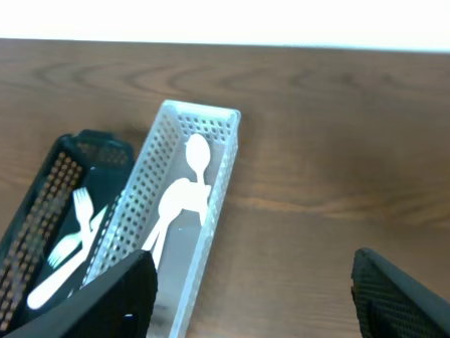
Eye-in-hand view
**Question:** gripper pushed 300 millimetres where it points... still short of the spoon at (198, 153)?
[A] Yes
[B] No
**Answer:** [A]

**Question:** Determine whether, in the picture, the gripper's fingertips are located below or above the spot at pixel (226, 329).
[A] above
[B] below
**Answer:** [A]

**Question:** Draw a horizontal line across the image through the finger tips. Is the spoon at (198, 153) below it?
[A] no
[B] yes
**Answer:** [A]

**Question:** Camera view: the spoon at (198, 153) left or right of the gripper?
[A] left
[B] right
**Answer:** [A]

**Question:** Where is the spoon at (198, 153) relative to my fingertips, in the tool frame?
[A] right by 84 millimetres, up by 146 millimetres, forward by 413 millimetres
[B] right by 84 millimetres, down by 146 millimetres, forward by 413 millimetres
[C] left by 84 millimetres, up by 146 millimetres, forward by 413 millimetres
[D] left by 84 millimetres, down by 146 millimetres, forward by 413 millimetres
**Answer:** [D]

